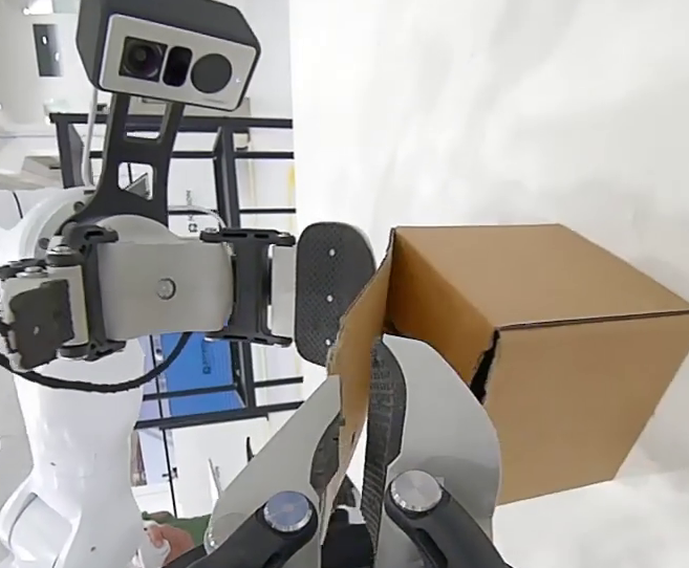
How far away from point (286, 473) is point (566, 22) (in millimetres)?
216

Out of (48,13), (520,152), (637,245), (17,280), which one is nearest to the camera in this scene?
(17,280)

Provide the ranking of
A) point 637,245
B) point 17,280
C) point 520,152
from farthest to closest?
point 520,152 → point 637,245 → point 17,280

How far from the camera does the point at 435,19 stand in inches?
12.73

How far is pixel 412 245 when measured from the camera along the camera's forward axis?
184mm

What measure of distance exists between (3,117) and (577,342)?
598.0 centimetres

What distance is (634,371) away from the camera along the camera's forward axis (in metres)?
0.160

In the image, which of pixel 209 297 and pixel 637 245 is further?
pixel 209 297

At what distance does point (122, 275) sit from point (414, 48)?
0.829 feet

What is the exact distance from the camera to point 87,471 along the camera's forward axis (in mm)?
379

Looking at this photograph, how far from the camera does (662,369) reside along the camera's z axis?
164 millimetres

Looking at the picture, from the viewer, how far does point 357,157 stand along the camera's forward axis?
0.474 m

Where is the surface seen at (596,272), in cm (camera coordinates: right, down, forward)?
(8.7, -0.4, 17.6)

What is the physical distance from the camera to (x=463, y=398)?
10.0cm

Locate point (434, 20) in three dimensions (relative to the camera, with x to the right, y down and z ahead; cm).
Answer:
(5.2, -15.8, 32.6)

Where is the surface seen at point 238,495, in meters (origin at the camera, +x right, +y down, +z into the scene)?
(-0.021, 0.038, 0.088)

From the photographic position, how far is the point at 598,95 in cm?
20.3

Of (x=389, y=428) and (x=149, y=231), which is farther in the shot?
(x=149, y=231)

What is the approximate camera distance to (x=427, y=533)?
7.4 centimetres

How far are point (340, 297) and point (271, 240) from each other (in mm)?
40

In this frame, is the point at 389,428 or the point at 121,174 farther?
the point at 121,174

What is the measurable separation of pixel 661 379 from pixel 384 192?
0.933ft

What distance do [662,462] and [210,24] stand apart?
0.803ft
